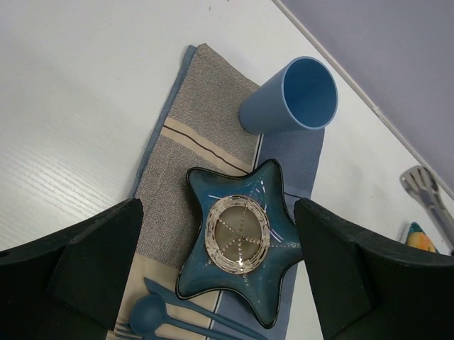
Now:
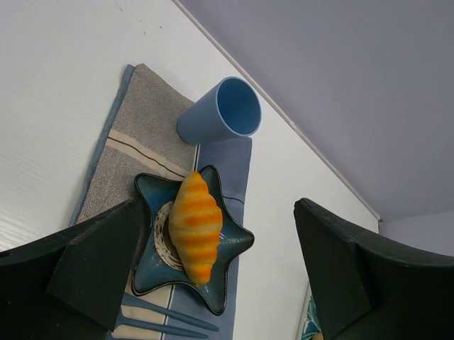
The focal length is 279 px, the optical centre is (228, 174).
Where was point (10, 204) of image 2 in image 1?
[66, 193]
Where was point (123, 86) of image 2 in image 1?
[182, 69]
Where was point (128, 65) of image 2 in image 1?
[190, 46]
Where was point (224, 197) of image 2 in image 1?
[286, 195]
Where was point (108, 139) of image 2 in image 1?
[163, 127]
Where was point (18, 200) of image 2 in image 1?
[73, 189]
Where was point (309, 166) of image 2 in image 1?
[393, 161]
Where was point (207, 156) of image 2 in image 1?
[270, 147]
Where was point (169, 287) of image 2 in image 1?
[216, 292]
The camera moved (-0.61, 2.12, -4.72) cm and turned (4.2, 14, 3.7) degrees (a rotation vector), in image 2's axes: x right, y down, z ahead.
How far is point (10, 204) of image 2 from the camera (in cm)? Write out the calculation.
Same point in image 1: (66, 193)
Lens distortion: small
Without the rotation = (66, 193) rotated by (-4.2, -14, -3.7) degrees = (-42, 235)
Parallax in x = -42 − 10 = -52 px
Pixels from centre = -42 − 228 = -270 px
Depth = (focal length × move right − pixels from centre × move ahead) ÷ parallax = (279 × (-0.61) − (-270) × (-4.72)) ÷ (-52) = (-170.19 − 1274.4) ÷ (-52) = -1444.59 ÷ (-52) = 27.8 cm
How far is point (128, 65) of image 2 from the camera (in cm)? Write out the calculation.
Same point in image 1: (190, 46)
Lens distortion: small
Without the rotation = (190, 46) rotated by (-4.2, -14, -3.7) degrees = (111, 67)
Parallax in x = 111 − 128 = -17 px
Pixels from centre = 111 − 228 = -117 px
Depth = (focal length × move right − pixels from centre × move ahead) ÷ parallax = (279 × (-0.61) − (-117) × (-4.72)) ÷ (-17) = (-170.19 − 552.24) ÷ (-17) = -722.43 ÷ (-17) = 42.5 cm
